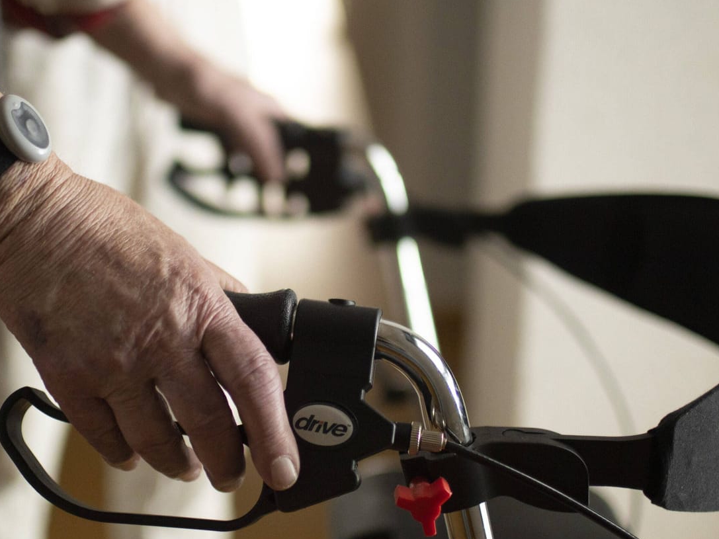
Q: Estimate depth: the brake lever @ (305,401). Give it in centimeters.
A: Measured from the camera, the brake lever @ (305,401) is 51.2cm away.
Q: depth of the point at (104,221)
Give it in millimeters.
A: From where the picture was taken, the point at (104,221) is about 534mm away.
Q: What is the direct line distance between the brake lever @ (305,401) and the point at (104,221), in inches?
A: The brake lever @ (305,401) and the point at (104,221) are 5.0in apart.
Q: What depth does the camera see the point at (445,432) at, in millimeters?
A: Measured from the camera, the point at (445,432) is 513mm away.
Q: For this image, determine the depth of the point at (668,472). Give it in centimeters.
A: The distance from the camera to the point at (668,472) is 52.6cm.
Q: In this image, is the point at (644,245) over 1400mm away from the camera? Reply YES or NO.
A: NO.
